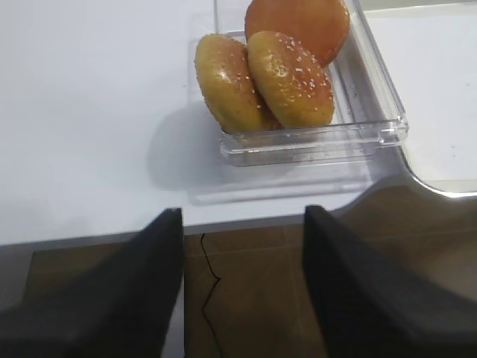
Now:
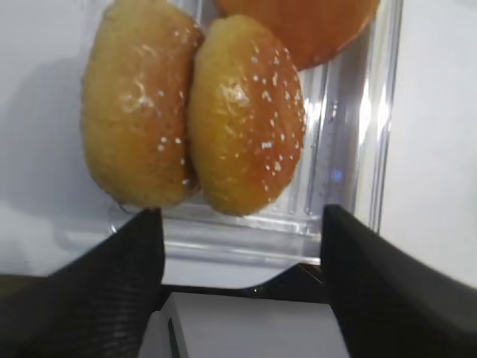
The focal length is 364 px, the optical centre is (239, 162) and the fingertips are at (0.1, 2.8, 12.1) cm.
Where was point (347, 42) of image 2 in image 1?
[340, 42]
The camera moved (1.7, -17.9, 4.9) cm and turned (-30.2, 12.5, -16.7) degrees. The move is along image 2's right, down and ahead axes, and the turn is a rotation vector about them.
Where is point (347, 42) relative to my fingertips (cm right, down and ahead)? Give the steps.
In image 1: (340, 42)
Lens distortion: small
Without the rotation = (340, 42) rotated by (30.2, -12.5, 16.7) degrees = (352, -186)
Disparity in y = -186 - 42 = -228 px
Pixels from centre = -186 - 162 = -348 px
Depth = (focal length * move down - pixels from centre * move ahead) / disparity = (364 * (-17.9) - (-348) * 4.9) / (-228) = (-6515.6 - (-1705.2)) / (-228) = -4810.4 / (-228) = 21.1 cm
Right of the camera = (x - centre x) * depth / focal length = (347 - 239) * 21.1 / 364 = 6.3 cm
Down from the camera = (y - centre y) * depth / focal length = (42 - 162) * 21.1 / 364 = -7.0 cm
From the fingertips = (right, down, depth) - fingertips = (6.3, -7.0, 21.1) - (0.1, 2.8, 12.1) = (6.2, -9.8, 9.0) cm
If I closed now, would that point be between the fingertips? no
